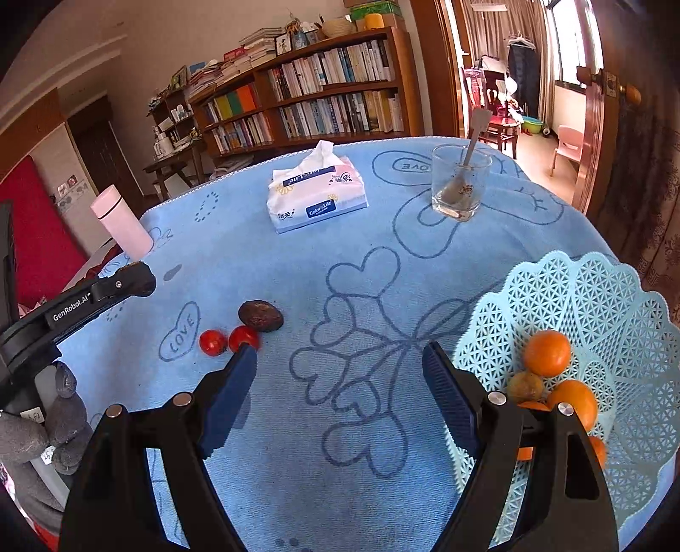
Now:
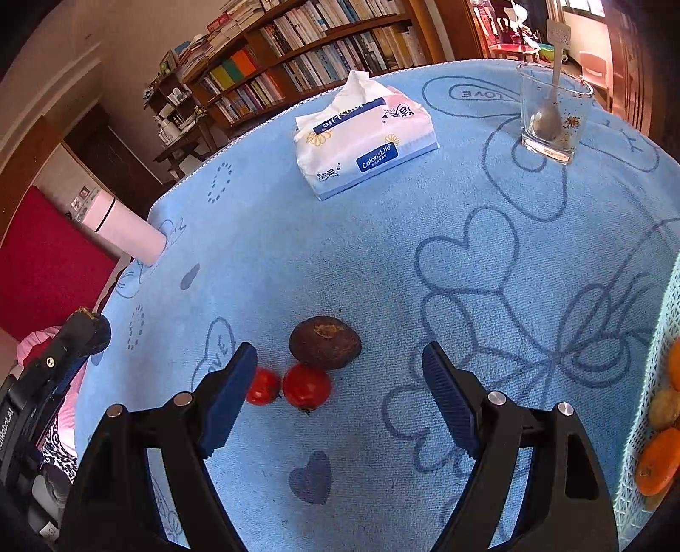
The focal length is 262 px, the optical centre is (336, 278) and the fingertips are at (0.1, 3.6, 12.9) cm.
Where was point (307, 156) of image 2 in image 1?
[273, 200]
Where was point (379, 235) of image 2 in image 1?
[308, 259]
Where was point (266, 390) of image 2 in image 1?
[216, 344]
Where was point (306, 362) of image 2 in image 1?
[245, 324]
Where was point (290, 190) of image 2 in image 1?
[258, 223]
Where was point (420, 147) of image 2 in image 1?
[353, 204]
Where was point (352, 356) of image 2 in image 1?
[276, 327]
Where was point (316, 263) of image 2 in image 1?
[265, 272]
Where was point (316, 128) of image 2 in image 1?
[284, 182]
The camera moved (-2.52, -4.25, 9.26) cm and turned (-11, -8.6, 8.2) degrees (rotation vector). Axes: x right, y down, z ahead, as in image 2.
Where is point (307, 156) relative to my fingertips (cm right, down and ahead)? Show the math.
Same point in image 1: (273, 200)
Lens distortion: too large to triangulate
Depth by eye ≈ 21.1 cm
Right of the camera ≈ -2.6 cm
Down from the camera ≈ -10.7 cm
Offset = (right, down, depth) - fingertips = (-2.6, -10.7, 21.1) - (0.1, 3.6, 12.9) = (-2.7, -14.3, 8.2) cm
Would the fingertips close on that exact spot? no
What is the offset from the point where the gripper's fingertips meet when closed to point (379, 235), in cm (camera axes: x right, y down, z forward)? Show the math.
Same point in image 1: (308, 259)
Lens distortion: small
With the camera's turn undone = (308, 259) rotated by (11, 8.6, -8.2) degrees = (341, 209)
Parallax in x = 341 - 379 = -38 px
Pixels from centre = 341 - 336 = 5 px
Depth = (focal length · move right - pixels from centre · move ahead) / parallax = (262 · (-2.52) - 5 · 9.26) / (-38) = (-660.24 - 46.3) / (-38) = -706.54 / (-38) = 18.6 cm
Right of the camera = (x - centre x) · depth / focal length = (379 - 336) · 18.6 / 262 = 3.1 cm
Down from the camera = (y - centre y) · depth / focal length = (235 - 278) · 18.6 / 262 = -3.1 cm
Offset = (right, down, depth) - fingertips = (3.1, -3.1, 18.6) - (0.1, 3.6, 12.9) = (3.0, -6.7, 5.7) cm
Would the fingertips close on that exact spot? no
